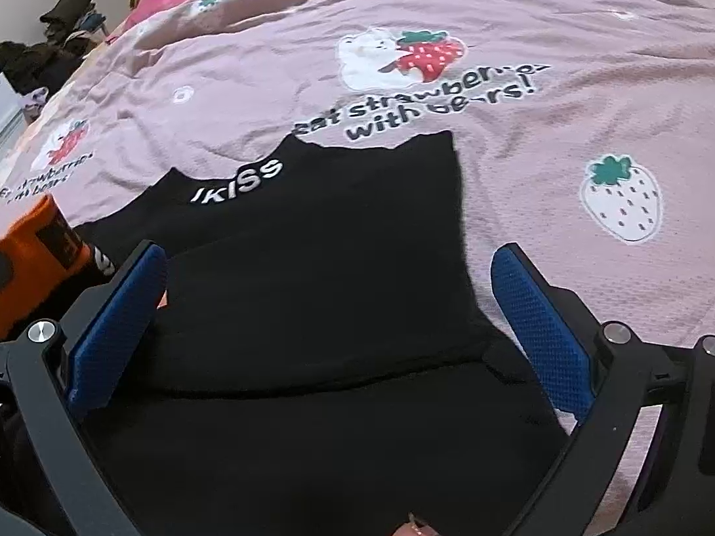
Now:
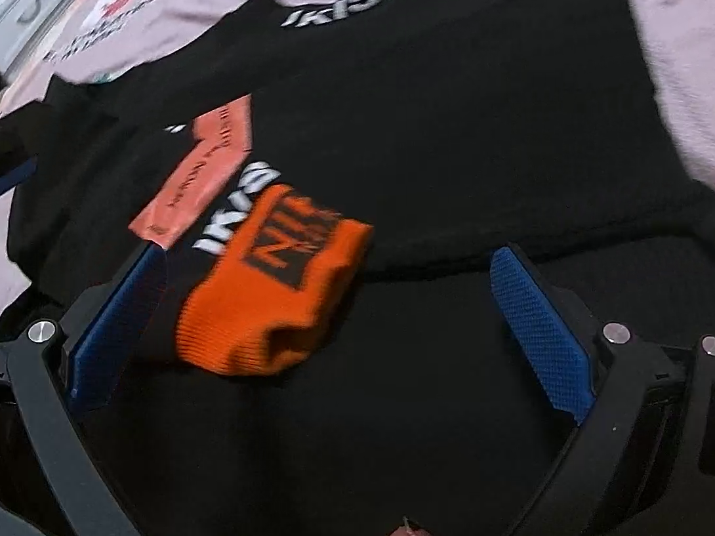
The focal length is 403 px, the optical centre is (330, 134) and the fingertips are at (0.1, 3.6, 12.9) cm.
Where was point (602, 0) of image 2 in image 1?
[437, 171]
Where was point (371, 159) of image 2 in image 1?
[249, 315]
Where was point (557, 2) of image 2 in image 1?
[401, 175]
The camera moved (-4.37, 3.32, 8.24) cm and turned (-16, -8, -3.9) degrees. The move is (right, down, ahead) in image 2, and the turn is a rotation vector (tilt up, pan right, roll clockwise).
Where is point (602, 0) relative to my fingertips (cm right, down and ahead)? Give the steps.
In image 1: (437, 171)
Lens distortion: too large to triangulate
Depth by eye ≈ 17.7 cm
Right of the camera ≈ 15.1 cm
Down from the camera ≈ -7.4 cm
From the fingertips = (right, down, depth) - fingertips = (15.1, -7.4, 17.7) - (0.1, 3.6, 12.9) = (15.0, -11.0, 4.8) cm
Between the fingers? no
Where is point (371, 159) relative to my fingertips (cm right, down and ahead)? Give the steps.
In image 1: (249, 315)
Lens distortion: too large to triangulate
Depth by eye ≈ 18.6 cm
Right of the camera = (x - centre x) * depth / focal length = (371 - 330) * 18.6 / 403 = 1.9 cm
Down from the camera = (y - centre y) * depth / focal length = (159 - 134) * 18.6 / 403 = 1.2 cm
From the fingertips = (right, down, depth) - fingertips = (1.9, 1.2, 18.6) - (0.1, 3.6, 12.9) = (1.8, -2.4, 5.7) cm
Between the fingers? no
